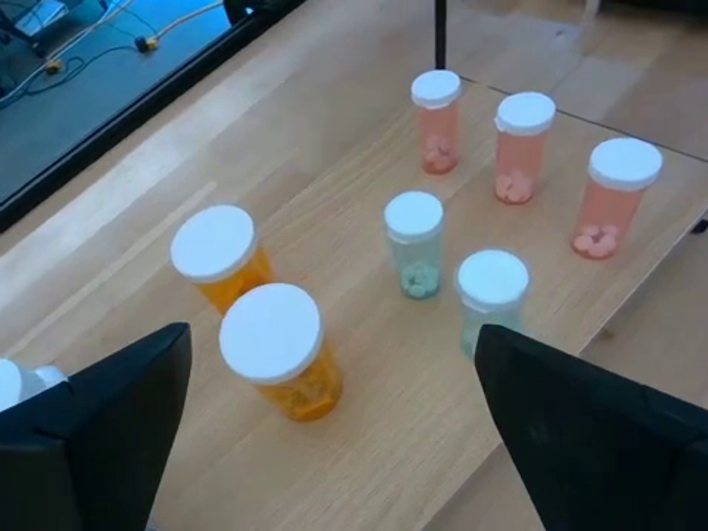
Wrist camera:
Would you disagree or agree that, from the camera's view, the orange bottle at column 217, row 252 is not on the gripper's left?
disagree

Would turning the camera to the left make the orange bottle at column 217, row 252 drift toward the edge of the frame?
no

